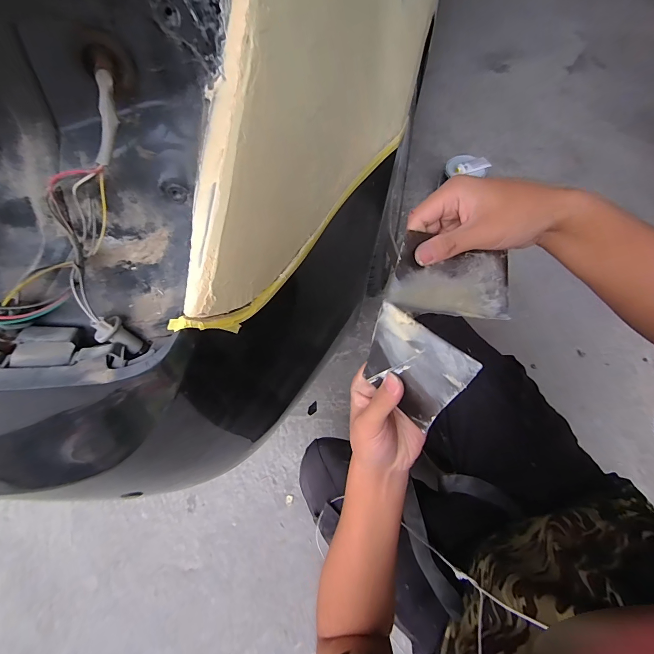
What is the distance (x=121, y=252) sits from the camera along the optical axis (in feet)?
1.14

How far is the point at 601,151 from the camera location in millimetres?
1345

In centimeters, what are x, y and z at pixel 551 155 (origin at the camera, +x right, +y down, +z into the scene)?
(87.5, -66.8, 129.7)

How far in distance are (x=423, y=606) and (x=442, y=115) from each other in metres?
1.86

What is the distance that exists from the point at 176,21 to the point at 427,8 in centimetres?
52.6

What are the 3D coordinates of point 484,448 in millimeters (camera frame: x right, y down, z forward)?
(244, 189, 517)

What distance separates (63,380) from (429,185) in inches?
56.08

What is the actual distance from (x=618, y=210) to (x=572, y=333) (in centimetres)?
91.4

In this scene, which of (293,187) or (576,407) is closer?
(293,187)

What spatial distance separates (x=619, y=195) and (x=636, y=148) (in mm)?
217

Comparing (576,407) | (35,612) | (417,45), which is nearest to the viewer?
(417,45)

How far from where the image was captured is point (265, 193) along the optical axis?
0.32 meters

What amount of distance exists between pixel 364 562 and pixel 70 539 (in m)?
0.92

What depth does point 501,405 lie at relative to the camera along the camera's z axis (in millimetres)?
502

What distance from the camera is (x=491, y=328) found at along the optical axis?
114.6 centimetres

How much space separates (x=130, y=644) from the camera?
0.74m

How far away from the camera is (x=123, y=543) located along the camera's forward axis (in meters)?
0.84

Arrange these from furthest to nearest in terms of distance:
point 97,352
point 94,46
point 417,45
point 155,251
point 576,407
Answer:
point 576,407
point 417,45
point 155,251
point 97,352
point 94,46

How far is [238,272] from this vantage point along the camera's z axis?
31.8cm

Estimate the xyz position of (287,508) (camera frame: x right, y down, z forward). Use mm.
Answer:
(-101, 468, 856)

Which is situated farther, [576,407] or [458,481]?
[576,407]

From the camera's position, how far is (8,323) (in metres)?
0.29

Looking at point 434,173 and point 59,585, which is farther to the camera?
point 434,173
